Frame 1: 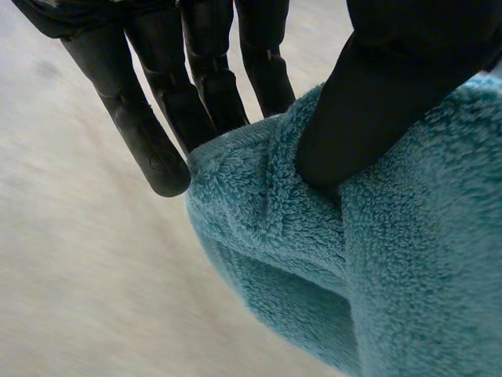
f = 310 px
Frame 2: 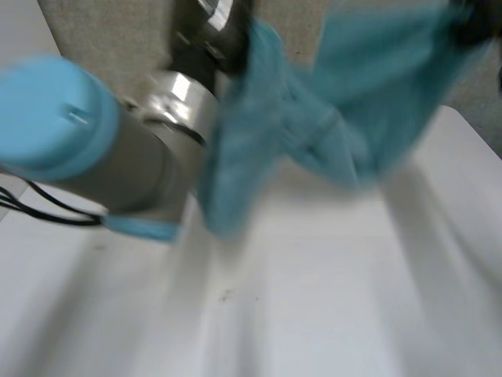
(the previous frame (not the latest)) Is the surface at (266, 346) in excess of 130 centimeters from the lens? no
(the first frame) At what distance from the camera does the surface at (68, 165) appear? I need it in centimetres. approx. 63.8 centimeters
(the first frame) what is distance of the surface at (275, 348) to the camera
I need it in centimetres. approx. 56.5 centimeters
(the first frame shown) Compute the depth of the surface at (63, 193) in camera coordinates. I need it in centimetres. approx. 61.0 centimeters
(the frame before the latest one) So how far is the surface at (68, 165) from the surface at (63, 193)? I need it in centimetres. approx. 6.2 centimeters
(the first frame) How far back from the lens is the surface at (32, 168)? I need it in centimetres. approx. 61.9 centimeters
